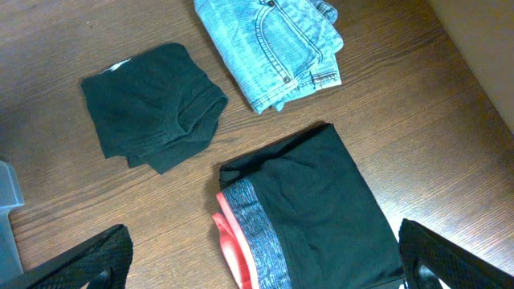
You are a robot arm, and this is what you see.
the blue garment at (277, 39) fingertip range (cm): 31.2
approach-axis distance from the jaw tips to the black garment at (156, 101) (cm): 25.7
side offset from the gripper to the black garment at (156, 101) (cm; use signs: + is right): -12.9
